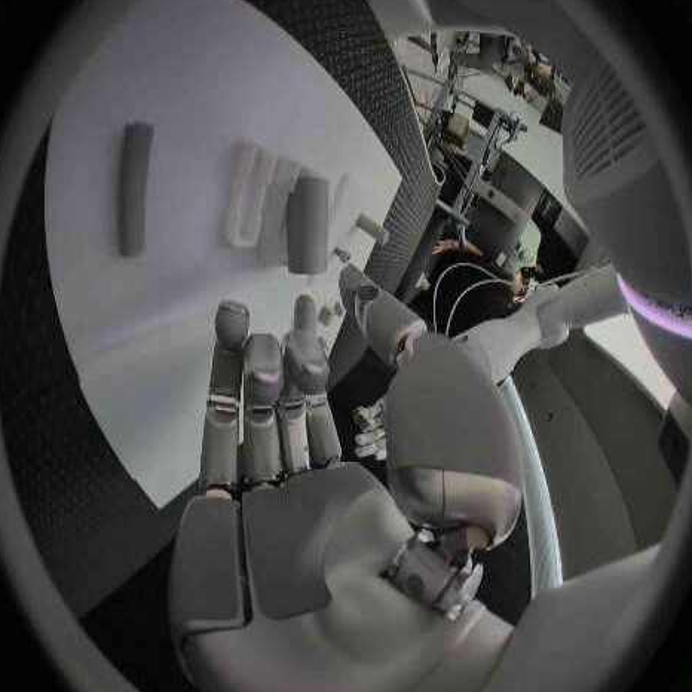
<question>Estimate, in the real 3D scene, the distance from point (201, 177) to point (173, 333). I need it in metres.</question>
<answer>about 0.087 m</answer>
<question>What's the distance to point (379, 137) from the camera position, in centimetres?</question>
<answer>about 19.1 cm</answer>
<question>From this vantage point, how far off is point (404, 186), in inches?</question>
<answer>about 12.6 in</answer>
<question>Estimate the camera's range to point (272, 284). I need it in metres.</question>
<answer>about 0.184 m</answer>
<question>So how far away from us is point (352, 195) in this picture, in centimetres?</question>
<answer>about 21.0 cm</answer>
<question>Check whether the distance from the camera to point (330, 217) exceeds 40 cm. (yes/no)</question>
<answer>no</answer>
